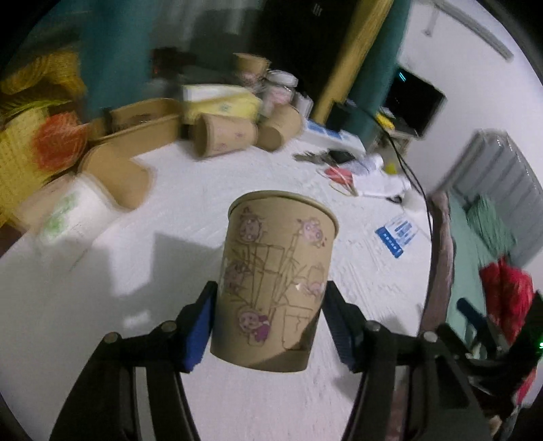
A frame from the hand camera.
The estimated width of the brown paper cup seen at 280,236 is 2.0 inches.
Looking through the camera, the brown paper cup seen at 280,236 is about 3.6 inches away.
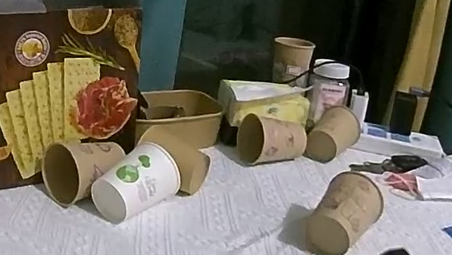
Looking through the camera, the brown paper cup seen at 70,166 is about 21.4 inches away.
